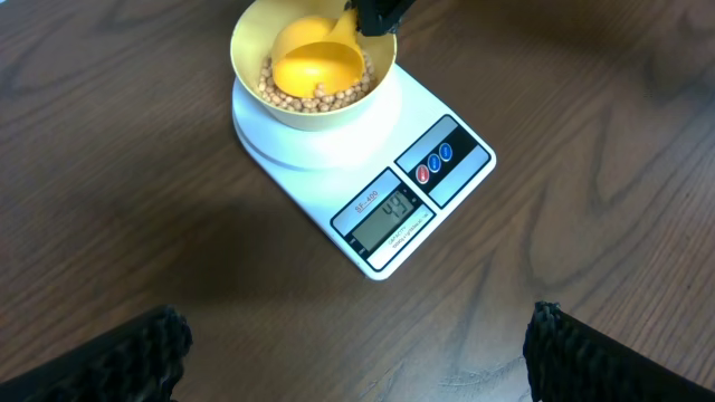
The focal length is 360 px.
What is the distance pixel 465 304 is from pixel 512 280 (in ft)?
0.142

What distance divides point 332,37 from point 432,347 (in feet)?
0.753

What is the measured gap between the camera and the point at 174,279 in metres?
0.283

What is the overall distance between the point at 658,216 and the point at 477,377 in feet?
0.696

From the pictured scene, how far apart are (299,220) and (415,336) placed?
5.07 inches

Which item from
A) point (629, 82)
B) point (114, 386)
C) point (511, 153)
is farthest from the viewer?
point (629, 82)

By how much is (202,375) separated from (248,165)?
168 millimetres

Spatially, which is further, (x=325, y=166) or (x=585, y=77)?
(x=585, y=77)

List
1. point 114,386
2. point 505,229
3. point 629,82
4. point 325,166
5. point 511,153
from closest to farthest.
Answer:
point 114,386, point 325,166, point 505,229, point 511,153, point 629,82

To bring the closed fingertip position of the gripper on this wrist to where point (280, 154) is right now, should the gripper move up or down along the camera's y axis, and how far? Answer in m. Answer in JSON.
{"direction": "up", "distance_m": 0.070}

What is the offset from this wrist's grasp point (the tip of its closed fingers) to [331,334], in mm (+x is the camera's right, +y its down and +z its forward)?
(-21, 66, 177)

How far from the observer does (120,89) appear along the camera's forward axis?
0.341 meters

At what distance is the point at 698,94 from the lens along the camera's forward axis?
1.154ft

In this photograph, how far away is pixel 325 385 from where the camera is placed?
0.261 m

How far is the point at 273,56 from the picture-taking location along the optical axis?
0.822 ft

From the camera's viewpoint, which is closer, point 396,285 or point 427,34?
point 396,285

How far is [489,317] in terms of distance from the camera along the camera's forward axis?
279 mm

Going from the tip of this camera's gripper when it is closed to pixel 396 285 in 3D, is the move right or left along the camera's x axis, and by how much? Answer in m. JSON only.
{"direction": "right", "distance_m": 0.029}

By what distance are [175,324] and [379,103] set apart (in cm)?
23.9

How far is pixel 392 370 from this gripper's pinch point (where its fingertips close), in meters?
0.194

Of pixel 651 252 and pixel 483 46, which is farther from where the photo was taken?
pixel 483 46

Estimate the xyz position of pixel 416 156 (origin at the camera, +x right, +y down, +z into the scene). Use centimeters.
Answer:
(4.6, -3.7, 30.0)

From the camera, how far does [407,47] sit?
0.363m

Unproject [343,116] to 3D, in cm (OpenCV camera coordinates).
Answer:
(-1.2, -6.0, 25.5)

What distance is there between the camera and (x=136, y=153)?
319 mm

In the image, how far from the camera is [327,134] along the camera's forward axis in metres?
0.278

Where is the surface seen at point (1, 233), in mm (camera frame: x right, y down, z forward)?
(-292, 26, 293)
